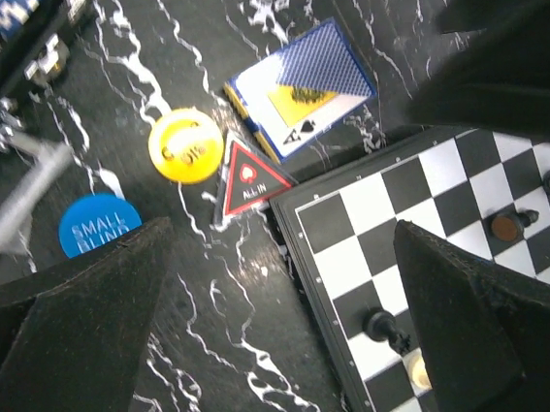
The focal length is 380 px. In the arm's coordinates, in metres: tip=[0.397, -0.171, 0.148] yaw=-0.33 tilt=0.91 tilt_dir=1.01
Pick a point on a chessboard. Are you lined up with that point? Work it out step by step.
Chessboard: at (444, 179)
Going straight down, the gripper lands at: (233, 208)
Error right in the picture ≈ 0.165 m
Error up in the picture ≈ 0.023 m
Picture right, in the arm's axes = (cos(yaw), sin(yaw)) = (cos(-0.33), sin(-0.33)) = (0.946, -0.324)
Picture up, in the arm's axes = (-sin(yaw), cos(yaw)) = (0.324, 0.946)
Move = error right · picture right + error up · picture up = 0.165 · (0.946, -0.324) + 0.023 · (0.324, 0.946) = (0.164, -0.032) m
Goal = tip + move = (0.397, -0.171) + (0.164, -0.032) = (0.561, -0.203) m
Length of the move = √(0.164² + (-0.032)²) = 0.167 m
Lined up (within 0.02 m)? 0.167 ≥ 0.02, so no
